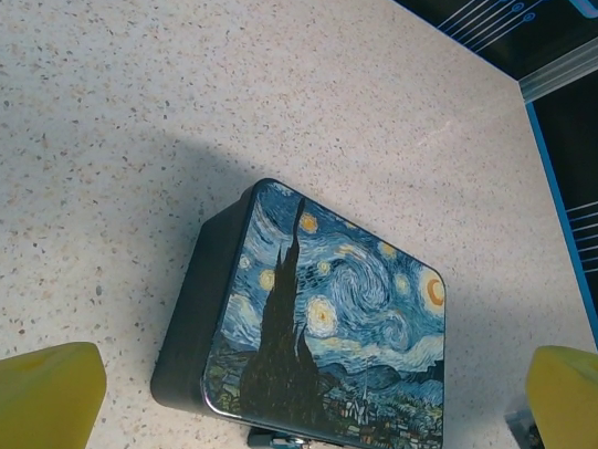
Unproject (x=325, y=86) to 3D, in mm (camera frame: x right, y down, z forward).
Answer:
(27, -139, 430)

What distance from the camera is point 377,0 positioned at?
0.55 meters

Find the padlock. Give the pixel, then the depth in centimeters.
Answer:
[280, 442], 25.5 centimeters

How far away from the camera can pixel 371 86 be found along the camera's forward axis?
18.94 inches

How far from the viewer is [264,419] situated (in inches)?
8.17

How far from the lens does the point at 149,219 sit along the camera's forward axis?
280 mm

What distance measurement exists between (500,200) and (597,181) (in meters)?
0.28

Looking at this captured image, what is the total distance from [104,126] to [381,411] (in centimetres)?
24.7

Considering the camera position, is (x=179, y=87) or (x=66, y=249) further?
(x=179, y=87)

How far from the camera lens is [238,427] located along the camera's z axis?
0.28 meters

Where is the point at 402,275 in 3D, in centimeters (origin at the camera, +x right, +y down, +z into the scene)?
(7.2, 3.5, 29.9)

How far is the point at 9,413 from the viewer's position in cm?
6.9

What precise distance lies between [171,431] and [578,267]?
2.371 ft

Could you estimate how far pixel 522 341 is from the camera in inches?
20.50

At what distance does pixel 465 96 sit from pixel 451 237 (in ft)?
0.85

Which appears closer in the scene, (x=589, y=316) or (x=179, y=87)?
(x=179, y=87)

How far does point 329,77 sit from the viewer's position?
17.26 inches

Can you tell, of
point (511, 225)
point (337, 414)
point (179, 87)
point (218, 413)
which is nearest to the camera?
point (218, 413)
